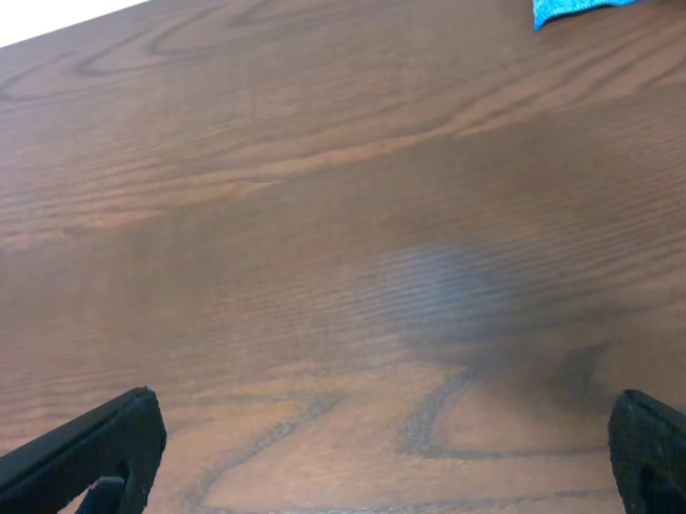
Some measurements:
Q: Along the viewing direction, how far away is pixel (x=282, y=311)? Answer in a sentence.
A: It's about 324 mm away.
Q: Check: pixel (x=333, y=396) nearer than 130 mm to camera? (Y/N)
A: N
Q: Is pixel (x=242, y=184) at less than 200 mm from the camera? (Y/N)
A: N
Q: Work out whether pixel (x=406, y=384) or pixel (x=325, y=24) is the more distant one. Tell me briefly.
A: Pixel (x=325, y=24), I'd say.
